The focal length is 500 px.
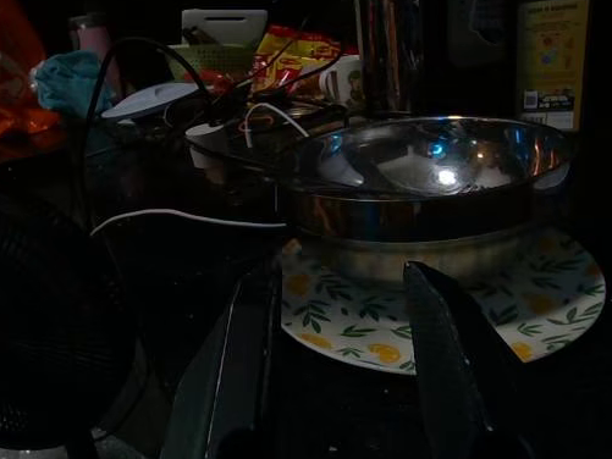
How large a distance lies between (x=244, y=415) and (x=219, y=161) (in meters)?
0.374

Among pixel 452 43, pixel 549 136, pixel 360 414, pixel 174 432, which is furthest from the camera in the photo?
pixel 452 43

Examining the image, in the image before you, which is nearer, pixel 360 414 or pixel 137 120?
pixel 360 414

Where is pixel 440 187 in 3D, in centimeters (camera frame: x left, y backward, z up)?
(-8.1, -29.9, 2.6)

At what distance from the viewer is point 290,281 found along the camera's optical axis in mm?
300

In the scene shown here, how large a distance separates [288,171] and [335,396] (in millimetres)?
139

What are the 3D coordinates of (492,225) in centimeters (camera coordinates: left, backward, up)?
(-8.3, -21.9, 0.2)

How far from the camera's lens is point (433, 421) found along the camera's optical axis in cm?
8.5

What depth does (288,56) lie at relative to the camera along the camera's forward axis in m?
0.827

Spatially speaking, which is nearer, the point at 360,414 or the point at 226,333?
the point at 226,333

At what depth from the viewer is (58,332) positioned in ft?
1.829

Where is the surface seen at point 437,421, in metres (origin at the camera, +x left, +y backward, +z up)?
(-0.022, -0.083, -0.032)

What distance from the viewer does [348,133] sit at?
0.341 m

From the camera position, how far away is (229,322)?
83 millimetres

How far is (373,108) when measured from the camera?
0.551 meters

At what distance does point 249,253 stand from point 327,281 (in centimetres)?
7.9

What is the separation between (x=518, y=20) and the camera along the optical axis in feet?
1.656

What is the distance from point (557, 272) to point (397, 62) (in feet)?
0.994

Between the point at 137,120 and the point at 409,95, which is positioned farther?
the point at 137,120

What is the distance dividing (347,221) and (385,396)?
77mm

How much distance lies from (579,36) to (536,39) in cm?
3.8

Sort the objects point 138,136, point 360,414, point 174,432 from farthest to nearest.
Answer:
point 138,136
point 360,414
point 174,432

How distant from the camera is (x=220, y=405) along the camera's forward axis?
68 millimetres
